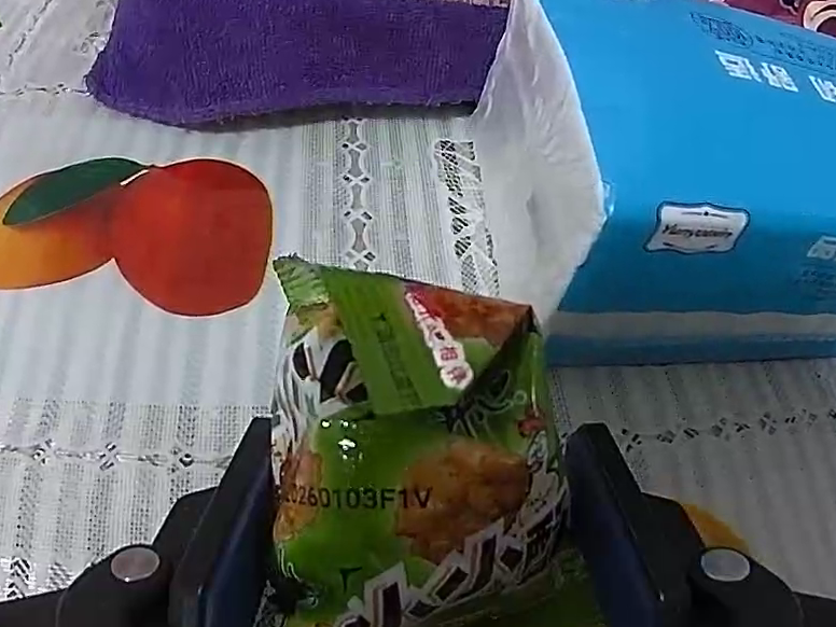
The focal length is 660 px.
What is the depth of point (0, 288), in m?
0.14
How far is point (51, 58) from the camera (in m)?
0.20
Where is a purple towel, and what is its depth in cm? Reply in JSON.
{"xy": [232, 19], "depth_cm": 16.7}
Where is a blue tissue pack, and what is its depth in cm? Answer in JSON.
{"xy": [705, 180], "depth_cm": 11.0}
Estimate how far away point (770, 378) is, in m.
0.15
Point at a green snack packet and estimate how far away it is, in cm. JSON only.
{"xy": [417, 472], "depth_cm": 8.5}
